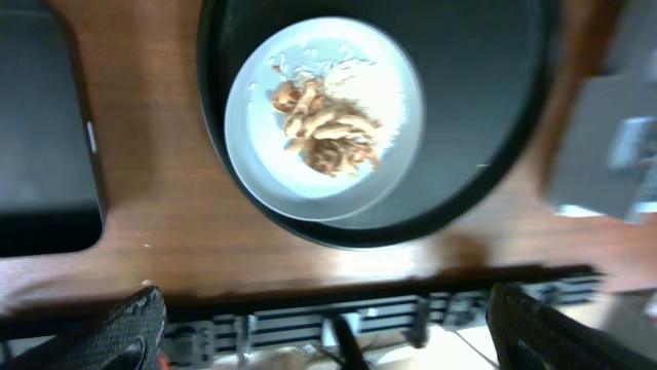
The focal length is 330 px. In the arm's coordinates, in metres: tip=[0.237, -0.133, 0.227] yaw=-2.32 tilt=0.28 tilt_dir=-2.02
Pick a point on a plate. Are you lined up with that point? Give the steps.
Plate: at (257, 122)
Spot straight below the gripper: (261, 132)
Gap right in the image: about -0.003 m
Gap up in the image: about 0.009 m
Image right, in the arm's axes = (cos(yaw), sin(yaw)) = (cos(-2.32), sin(-2.32)) = (-0.681, -0.732)
Image up, in the arm's axes = (-sin(yaw), cos(yaw)) = (0.732, -0.681)
Move = gap right * image right + gap up * image up = -0.003 * (-0.681, -0.732) + 0.009 * (0.732, -0.681) = (0.009, -0.004) m
New position = tip + move = (0.237, -0.133) + (0.009, -0.004) = (0.246, -0.137) m
Distance to move = sqrt(0.009^2 + (-0.004)^2) = 0.010 m
Lined up (within 0.02 m)? 0.010 < 0.02, so yes
